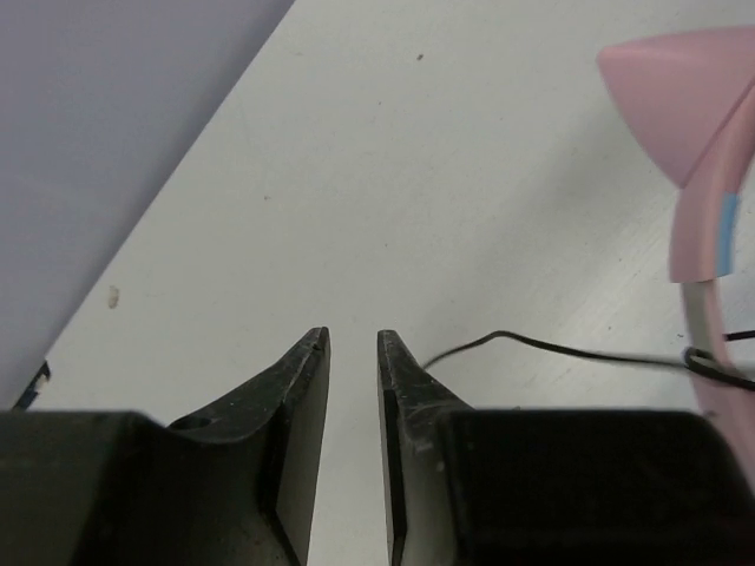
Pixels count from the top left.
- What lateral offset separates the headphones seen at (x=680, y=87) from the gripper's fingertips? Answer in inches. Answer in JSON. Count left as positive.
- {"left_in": -3.7}
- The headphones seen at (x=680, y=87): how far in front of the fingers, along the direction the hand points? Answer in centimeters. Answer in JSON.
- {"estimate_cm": 4.7}
